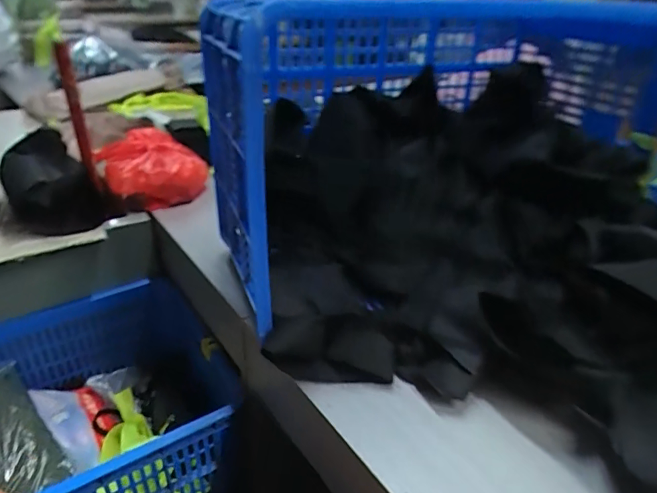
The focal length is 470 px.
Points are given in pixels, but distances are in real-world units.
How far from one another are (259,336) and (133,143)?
66.4cm

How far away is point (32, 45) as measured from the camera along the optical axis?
191.0cm

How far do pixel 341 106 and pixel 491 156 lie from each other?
253mm

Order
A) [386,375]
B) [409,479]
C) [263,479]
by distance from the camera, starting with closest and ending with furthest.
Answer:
[409,479]
[386,375]
[263,479]

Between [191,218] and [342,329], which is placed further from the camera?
[191,218]

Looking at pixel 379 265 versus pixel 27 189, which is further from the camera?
pixel 27 189

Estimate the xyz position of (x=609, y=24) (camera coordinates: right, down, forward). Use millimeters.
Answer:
(435, -345, 726)

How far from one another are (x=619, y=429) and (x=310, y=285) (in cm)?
40.1

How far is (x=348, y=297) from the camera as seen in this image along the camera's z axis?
677mm

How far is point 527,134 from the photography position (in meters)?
0.701

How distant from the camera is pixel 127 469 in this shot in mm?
624

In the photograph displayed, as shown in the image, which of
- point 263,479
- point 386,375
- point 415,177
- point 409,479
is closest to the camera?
point 409,479

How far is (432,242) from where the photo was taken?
25.90 inches

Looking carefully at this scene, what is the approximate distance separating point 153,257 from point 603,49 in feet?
2.848

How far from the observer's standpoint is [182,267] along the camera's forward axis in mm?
865

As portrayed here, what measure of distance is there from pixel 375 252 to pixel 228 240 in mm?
252

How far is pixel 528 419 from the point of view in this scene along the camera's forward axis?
53.0cm

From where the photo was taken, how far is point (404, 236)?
2.250 feet

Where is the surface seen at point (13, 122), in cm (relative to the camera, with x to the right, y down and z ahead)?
(-113.1, -44.6, 167.8)

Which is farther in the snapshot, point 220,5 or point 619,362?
point 220,5

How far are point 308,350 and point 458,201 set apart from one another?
0.971 feet

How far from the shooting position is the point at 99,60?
1720mm

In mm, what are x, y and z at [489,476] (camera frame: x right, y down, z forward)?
(164, 235, 477)
